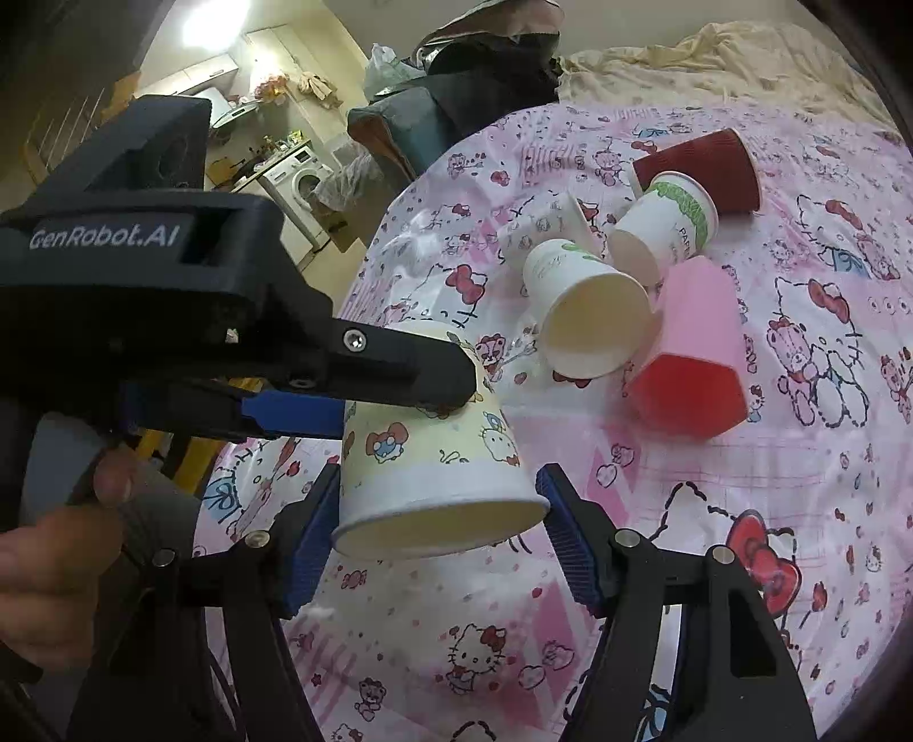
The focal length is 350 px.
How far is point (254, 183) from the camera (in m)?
2.032
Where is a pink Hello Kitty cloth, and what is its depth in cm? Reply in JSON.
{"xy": [473, 645], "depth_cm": 12.4}
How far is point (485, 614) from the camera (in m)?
0.135
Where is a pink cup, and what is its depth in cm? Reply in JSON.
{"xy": [686, 387], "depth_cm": 13.5}
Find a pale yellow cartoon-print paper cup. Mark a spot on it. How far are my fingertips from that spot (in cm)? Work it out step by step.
Where the fingertips would meet: at (444, 477), depth ~ 12.9 cm
Pale yellow cartoon-print paper cup: at (429, 483), depth ~ 8.0 cm
Ahead = object depth - fingertip depth = 8.0 - 12.9 = -4.9 cm
Right of the fingertips ~ -0.4 cm
Down from the fingertips ~ -1.2 cm
Straight-line distance = sqrt(ahead**2 + right**2 + down**2) = sqrt((-4.9)**2 + (-0.4)**2 + (-1.2)**2) = 5.1 cm
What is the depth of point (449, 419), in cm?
9.4
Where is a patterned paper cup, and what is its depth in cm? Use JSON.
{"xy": [549, 217], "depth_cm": 23.2}
